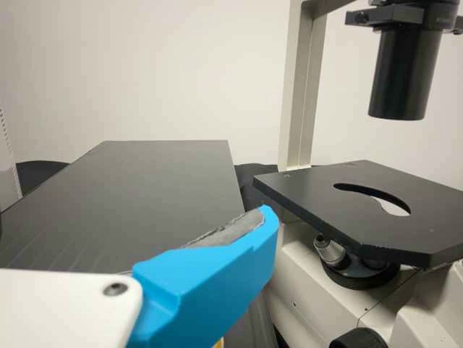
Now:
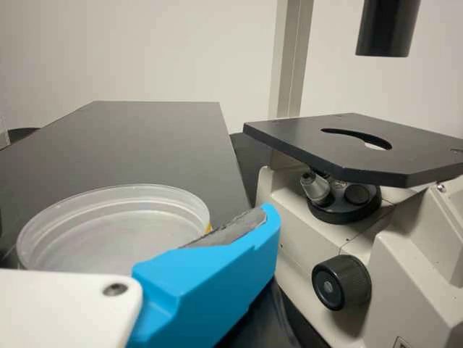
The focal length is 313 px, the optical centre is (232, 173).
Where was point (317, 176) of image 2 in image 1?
[332, 241]
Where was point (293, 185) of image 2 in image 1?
[305, 240]
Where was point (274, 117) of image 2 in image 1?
[284, 167]
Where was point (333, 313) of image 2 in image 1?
out of view
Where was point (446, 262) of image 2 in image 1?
out of view
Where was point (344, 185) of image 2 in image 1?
hidden
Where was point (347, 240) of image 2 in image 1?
[366, 310]
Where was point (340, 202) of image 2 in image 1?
[356, 265]
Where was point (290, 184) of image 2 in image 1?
[302, 238]
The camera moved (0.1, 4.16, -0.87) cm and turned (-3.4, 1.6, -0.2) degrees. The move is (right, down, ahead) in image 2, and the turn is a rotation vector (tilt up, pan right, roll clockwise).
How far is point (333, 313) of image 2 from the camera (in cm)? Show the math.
Same point in image 1: out of view, so can't triangulate
Depth ≈ 31.5 cm
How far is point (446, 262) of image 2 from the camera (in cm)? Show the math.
Same point in image 1: out of view, so can't triangulate
Depth ≈ 23.7 cm
